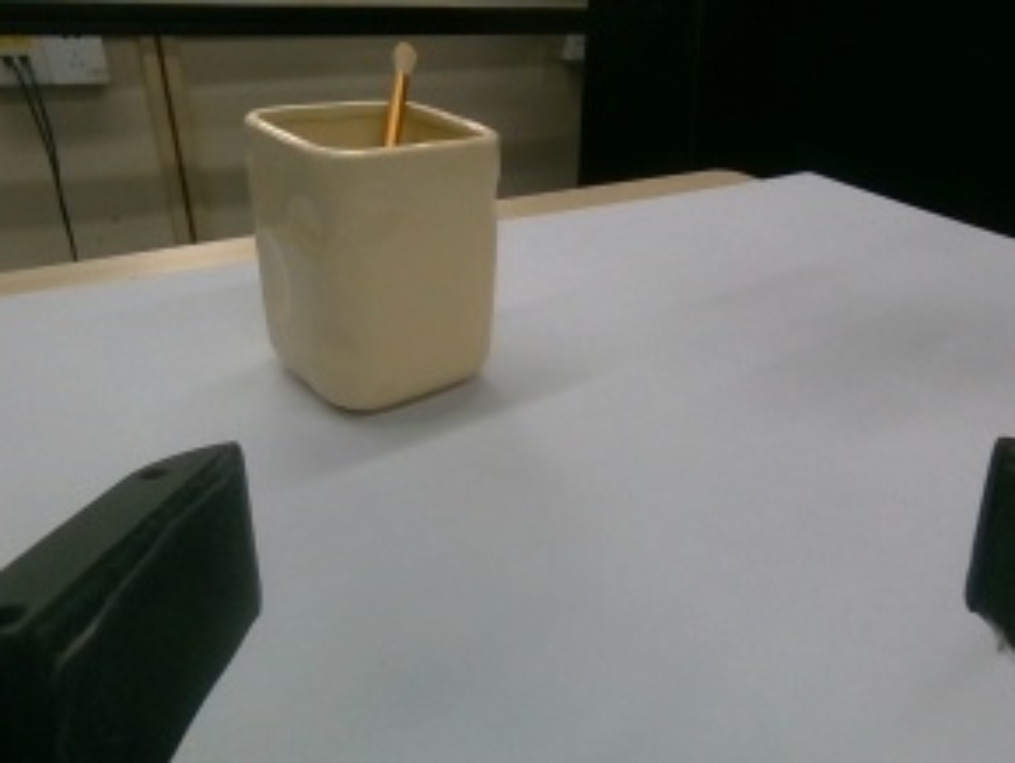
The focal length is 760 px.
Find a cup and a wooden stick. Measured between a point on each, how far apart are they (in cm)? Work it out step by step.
Cup: pixel (376, 246), depth ≈ 28.0 cm
Wooden stick: pixel (397, 89), depth ≈ 33.5 cm
Difference in the image plane ≈ 8.3 cm
Depth difference = 33.5 − 28.0 = 5.5 cm
Total distance = √(difference in the image plane² + depth difference²) = √(8.3² + 5.5²) = 10.0 cm
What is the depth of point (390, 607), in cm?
23.5
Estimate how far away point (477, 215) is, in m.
0.304
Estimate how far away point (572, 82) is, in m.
1.845
